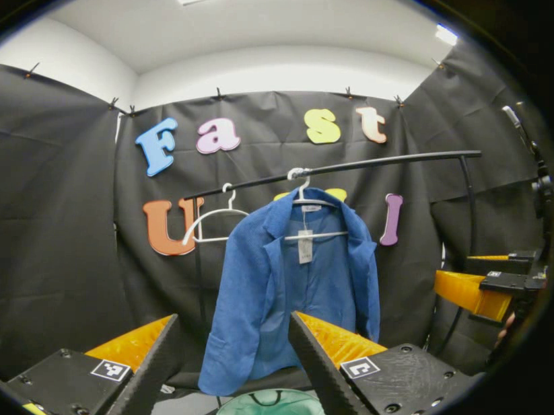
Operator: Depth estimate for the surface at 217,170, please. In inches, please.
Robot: 38.2 inches
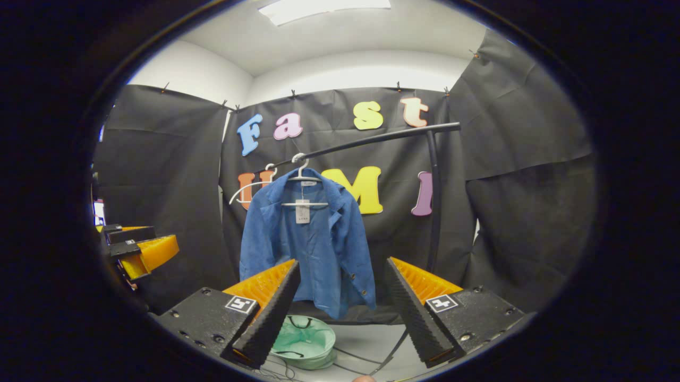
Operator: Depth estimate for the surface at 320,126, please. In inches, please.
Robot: 41.0 inches
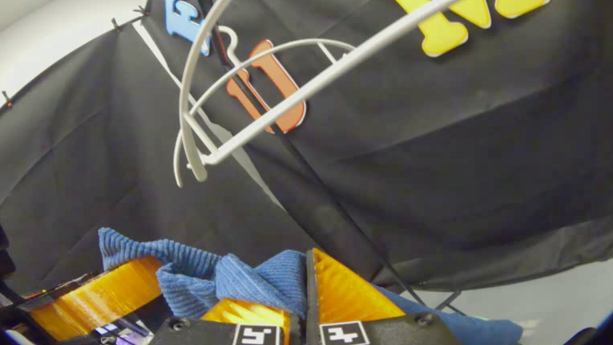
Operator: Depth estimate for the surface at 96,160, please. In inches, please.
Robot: 28.7 inches
